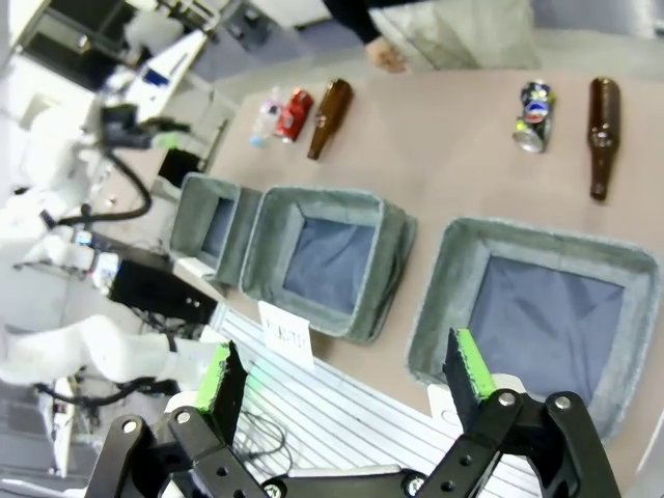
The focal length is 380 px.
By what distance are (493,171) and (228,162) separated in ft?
2.526

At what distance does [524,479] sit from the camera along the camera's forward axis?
1.590 feet

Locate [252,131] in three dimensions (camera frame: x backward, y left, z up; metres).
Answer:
(-0.948, 0.210, 0.329)

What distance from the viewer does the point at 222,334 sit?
1.058m

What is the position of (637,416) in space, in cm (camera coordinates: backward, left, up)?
(-32.3, -37.6, -19.8)

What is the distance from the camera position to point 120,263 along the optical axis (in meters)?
1.711

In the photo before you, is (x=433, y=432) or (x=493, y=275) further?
(x=433, y=432)

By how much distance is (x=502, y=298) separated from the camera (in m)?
0.484

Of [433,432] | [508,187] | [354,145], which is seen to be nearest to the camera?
[508,187]

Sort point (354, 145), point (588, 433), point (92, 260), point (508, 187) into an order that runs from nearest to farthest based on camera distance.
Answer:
1. point (588, 433)
2. point (508, 187)
3. point (354, 145)
4. point (92, 260)

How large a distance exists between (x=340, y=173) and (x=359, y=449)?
0.568 metres

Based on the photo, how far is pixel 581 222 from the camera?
0.443 meters

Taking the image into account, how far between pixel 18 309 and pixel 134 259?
4135mm

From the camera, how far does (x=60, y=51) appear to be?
151.30 inches

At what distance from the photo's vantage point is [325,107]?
781 mm

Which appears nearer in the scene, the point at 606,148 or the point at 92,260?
the point at 606,148

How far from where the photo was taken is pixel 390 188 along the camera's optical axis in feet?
2.190

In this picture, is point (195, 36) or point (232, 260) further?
point (195, 36)

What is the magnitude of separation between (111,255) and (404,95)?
166.3 centimetres

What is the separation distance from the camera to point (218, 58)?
12.149 ft

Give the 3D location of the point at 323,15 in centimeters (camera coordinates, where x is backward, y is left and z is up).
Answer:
(-248.5, 6.8, 183.8)

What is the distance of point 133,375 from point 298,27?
3.014 m

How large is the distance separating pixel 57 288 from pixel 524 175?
19.275 feet
